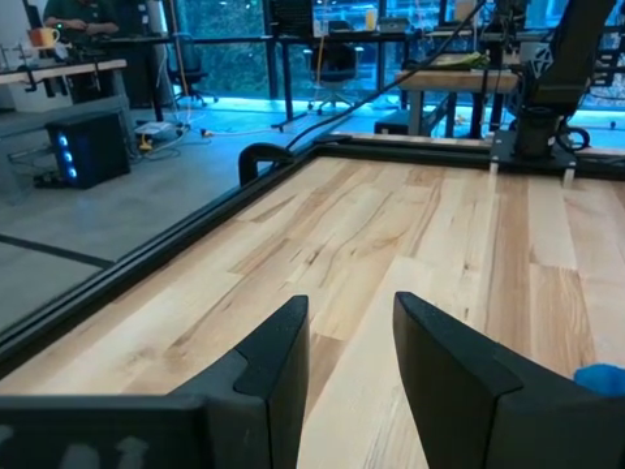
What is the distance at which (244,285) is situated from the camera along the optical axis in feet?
1.36

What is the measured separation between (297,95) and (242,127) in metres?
0.82

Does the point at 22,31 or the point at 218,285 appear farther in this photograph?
the point at 22,31

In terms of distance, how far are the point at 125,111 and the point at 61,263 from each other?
1.66 m

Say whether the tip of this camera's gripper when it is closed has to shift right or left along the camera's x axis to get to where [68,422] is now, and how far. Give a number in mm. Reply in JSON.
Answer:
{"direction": "left", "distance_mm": 30}

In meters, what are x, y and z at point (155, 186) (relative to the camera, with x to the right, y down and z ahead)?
(-1.129, -0.341, 3.021)

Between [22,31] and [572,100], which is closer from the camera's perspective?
[572,100]

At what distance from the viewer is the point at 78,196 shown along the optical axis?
9.587 feet

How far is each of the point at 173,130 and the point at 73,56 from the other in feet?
3.74

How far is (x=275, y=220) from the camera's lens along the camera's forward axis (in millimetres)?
549

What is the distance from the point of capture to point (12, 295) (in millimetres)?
1848

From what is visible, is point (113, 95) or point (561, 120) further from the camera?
point (113, 95)

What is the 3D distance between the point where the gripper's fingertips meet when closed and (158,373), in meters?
0.25

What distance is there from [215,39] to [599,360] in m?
4.99

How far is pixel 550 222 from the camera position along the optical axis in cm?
51.2

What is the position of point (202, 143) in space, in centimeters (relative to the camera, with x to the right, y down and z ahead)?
(-103.2, -84.6, 394.6)

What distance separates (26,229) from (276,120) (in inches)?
103.63

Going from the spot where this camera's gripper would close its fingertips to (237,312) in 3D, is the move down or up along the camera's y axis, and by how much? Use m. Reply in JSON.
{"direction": "down", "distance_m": 0.049}

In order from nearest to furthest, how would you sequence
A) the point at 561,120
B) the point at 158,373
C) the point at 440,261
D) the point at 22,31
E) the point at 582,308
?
the point at 158,373 < the point at 582,308 < the point at 440,261 < the point at 561,120 < the point at 22,31

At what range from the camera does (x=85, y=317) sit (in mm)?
376

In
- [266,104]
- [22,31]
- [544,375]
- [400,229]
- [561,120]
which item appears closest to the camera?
[544,375]

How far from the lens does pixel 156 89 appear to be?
409.1 centimetres

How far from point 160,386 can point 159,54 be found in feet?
13.79

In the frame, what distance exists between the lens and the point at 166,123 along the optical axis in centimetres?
398.5

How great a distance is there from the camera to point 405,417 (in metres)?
0.27

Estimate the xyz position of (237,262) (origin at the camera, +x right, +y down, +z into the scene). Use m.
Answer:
(-0.081, 0.030, 0.457)

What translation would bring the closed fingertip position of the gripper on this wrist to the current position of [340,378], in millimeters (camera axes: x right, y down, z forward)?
(10, 83, 193)
